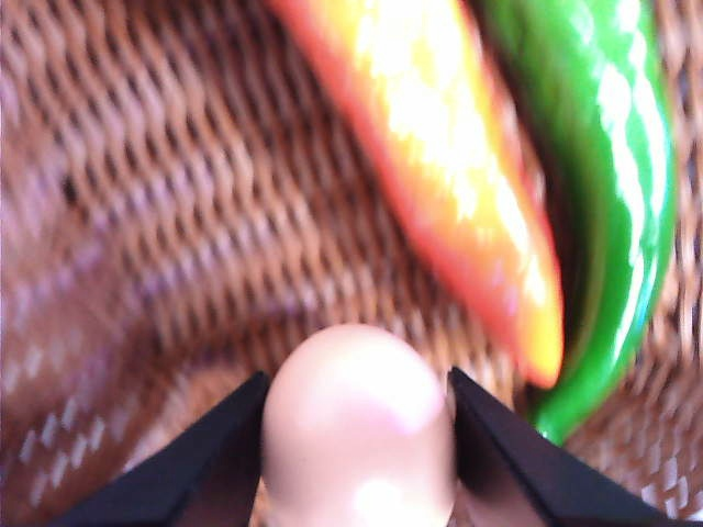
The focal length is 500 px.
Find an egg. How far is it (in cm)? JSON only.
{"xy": [357, 433], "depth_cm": 9.0}
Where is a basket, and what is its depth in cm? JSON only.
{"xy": [196, 219], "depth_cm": 12.7}
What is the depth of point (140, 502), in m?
0.071
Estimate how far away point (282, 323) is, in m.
0.136
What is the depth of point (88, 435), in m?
0.114
